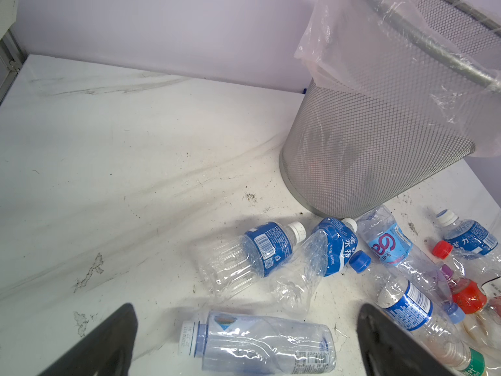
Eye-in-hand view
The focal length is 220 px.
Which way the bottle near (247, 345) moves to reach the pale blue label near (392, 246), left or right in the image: right.
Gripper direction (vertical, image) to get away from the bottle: up.
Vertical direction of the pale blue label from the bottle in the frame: up
